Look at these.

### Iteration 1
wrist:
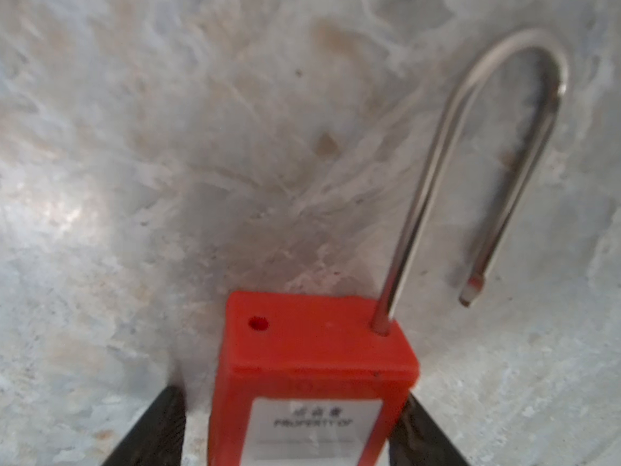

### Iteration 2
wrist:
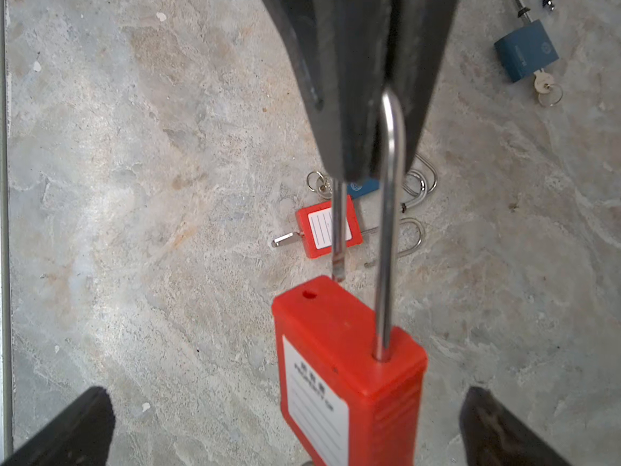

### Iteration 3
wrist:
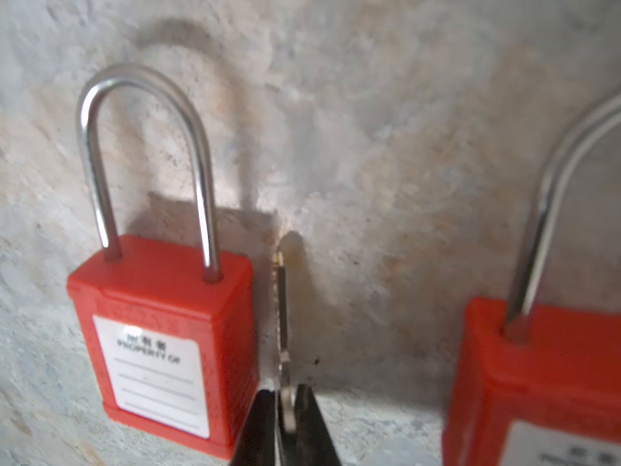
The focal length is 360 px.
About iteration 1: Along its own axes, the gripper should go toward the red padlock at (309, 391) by 0 in right and 1 in up.
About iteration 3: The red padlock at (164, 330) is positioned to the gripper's left.
